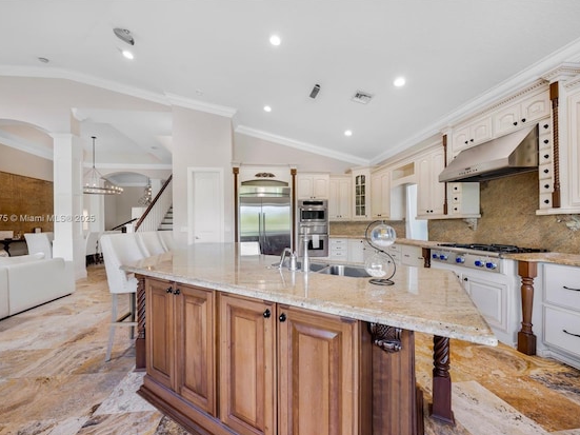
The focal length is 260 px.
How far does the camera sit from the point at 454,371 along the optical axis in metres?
1.96

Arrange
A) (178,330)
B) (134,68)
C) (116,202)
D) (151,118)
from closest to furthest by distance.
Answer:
(178,330)
(134,68)
(151,118)
(116,202)

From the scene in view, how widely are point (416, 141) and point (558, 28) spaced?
7.57ft

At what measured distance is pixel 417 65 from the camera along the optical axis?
274 cm

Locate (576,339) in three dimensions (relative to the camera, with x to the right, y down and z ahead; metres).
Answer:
(2.10, 0.90, 1.87)

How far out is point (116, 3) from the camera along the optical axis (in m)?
3.05

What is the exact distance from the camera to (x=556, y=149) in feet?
7.07

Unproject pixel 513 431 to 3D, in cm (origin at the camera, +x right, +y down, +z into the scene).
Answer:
(121, 116, 139)

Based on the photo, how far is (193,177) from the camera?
4.97m

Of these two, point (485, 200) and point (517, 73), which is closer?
point (517, 73)

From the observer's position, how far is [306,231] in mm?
5471

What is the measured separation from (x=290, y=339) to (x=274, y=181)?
15.2 feet

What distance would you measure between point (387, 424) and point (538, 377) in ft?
5.43

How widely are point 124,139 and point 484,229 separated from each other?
27.6 feet

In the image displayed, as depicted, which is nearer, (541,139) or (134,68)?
(541,139)

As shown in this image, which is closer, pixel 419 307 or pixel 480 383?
pixel 419 307

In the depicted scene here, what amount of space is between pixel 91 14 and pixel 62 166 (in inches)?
112

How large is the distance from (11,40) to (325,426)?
618 centimetres

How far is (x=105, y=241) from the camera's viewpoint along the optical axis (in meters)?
2.15

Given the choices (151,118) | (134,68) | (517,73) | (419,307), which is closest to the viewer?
(419,307)

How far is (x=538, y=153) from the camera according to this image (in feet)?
7.61

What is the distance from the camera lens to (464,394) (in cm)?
170

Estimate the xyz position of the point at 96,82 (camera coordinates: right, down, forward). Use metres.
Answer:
(-3.61, -2.51, 5.05)
